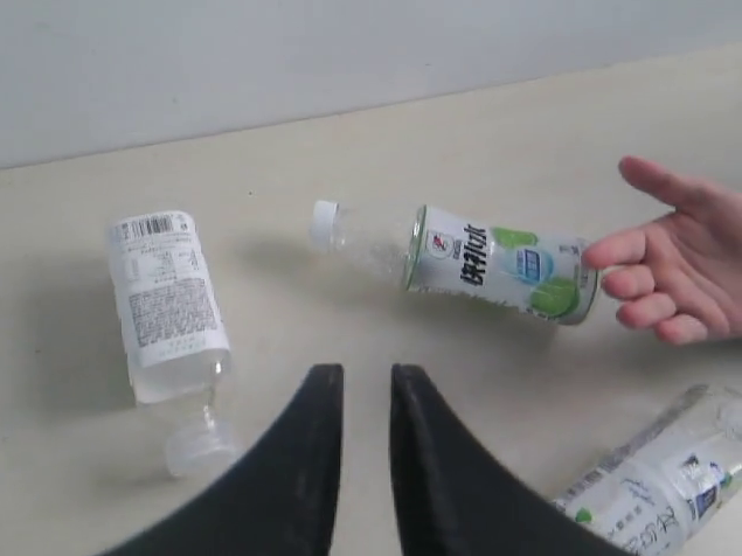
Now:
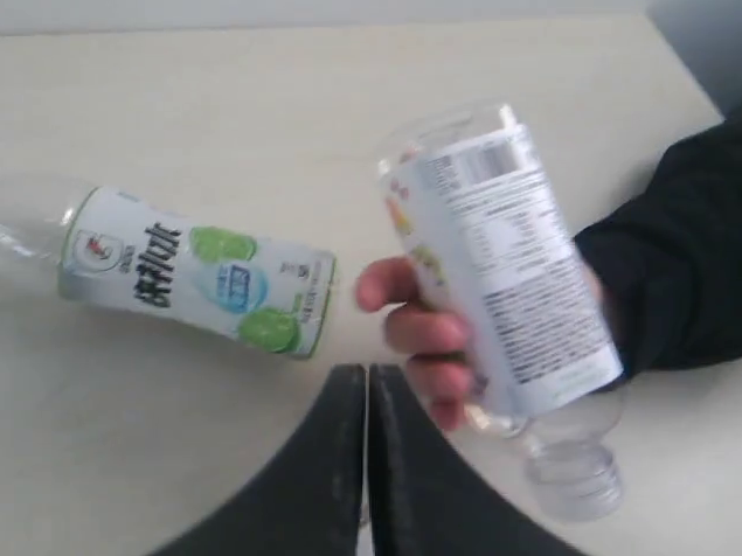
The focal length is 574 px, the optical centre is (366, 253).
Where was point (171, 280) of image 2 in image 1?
[485, 263]
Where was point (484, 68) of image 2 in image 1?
[642, 104]
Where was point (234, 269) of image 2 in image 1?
[526, 252]
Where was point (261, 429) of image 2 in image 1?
[547, 376]
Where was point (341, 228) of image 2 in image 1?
[565, 232]
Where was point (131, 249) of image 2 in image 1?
[459, 242]
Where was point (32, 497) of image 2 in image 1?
hidden
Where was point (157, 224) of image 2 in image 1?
[469, 225]
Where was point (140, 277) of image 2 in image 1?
[465, 262]
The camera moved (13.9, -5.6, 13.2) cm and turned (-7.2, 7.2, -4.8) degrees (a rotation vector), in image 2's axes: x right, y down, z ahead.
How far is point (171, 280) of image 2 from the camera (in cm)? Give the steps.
Match in image 1: (485, 263)
Lens distortion: small
Without the rotation = (485, 263) rotated by (7.2, -7.2, 4.8) degrees = (413, 198)
Shift in x = 413 - 171 = 242 px
Pixels from centre = 413 - 366 = 47 px
Depth = (focal length * move right - pixels from centre * move ahead) / shift = (574 * 13.9 - 47 * 13.2) / 242 = (7978.6 - 620.4) / 242 = 7358.2 / 242 = 30.4 cm
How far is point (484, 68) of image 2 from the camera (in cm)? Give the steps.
Match in image 1: (642, 104)
Lens distortion: small
Without the rotation = (642, 104) rotated by (7.2, -7.2, 4.8) degrees = (580, 55)
Shift in x = 580 - 484 = 96 px
Pixels from centre = 580 - 366 = 214 px
Depth = (focal length * move right - pixels from centre * move ahead) / shift = (574 * 13.9 - 214 * 13.2) / 96 = (7978.6 - 2824.8) / 96 = 5153.8 / 96 = 53.7 cm
